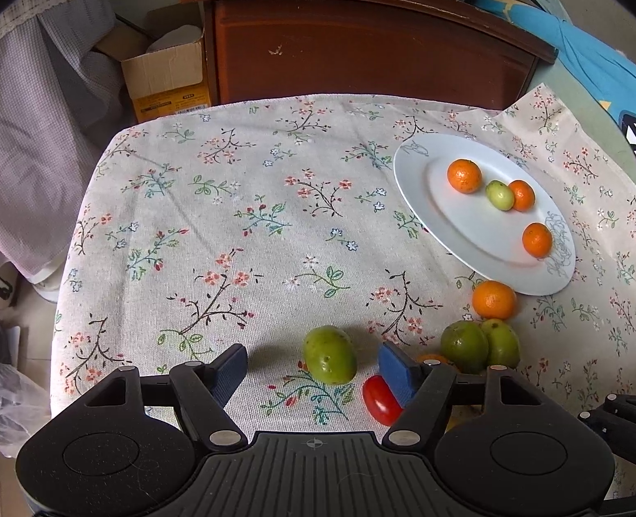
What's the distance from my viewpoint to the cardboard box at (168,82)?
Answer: roughly 14.2 inches
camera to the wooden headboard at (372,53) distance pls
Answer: roughly 11.5 inches
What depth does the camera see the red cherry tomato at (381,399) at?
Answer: roughly 5.6 inches
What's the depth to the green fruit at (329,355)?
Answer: roughly 5.8 inches
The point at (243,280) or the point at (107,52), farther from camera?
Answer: the point at (107,52)
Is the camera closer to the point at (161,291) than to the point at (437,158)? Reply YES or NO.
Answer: YES
